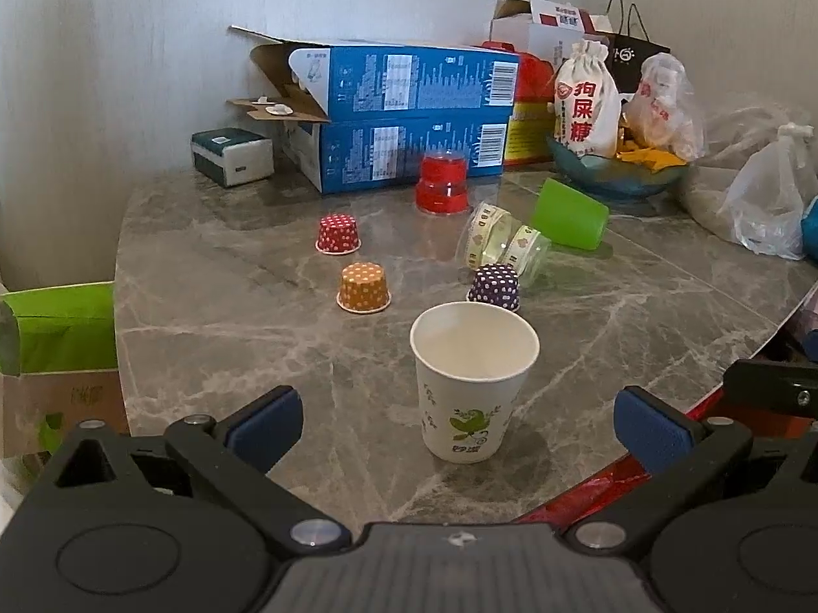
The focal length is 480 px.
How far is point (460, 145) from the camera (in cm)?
72.9
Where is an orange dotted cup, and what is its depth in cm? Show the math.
Pixel: (361, 283)
Endpoints: (363, 261), (363, 313)
Size in the image = 313 - 261 = 52 px
True size: about 4.7 cm
Distance from the camera = focal length * true size / size in the image = 480 * 4.7 / 52 = 43.4 cm
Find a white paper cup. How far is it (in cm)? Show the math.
Pixel: (476, 353)
Endpoints: (469, 301), (489, 456)
Size in the image = sqrt((489 - 469)^2 + (456 - 301)^2) = 156 px
True size: about 9.6 cm
Distance from the camera = focal length * true size / size in the image = 480 * 9.6 / 156 = 29.5 cm
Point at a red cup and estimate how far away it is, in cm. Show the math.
Pixel: (441, 193)
Endpoints: (441, 150), (441, 213)
Size in the image = 213 - 150 = 63 px
True size: about 8.3 cm
Distance from the camera = focal length * true size / size in the image = 480 * 8.3 / 63 = 63.2 cm
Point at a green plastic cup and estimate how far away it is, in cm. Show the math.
Pixel: (566, 216)
Endpoints: (537, 202), (602, 234)
Size in the image = sqrt((602 - 537)^2 + (234 - 202)^2) = 72 px
True size: about 8.5 cm
Distance from the camera = focal length * true size / size in the image = 480 * 8.5 / 72 = 56.7 cm
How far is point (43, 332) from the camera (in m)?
0.36
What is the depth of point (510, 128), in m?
0.80
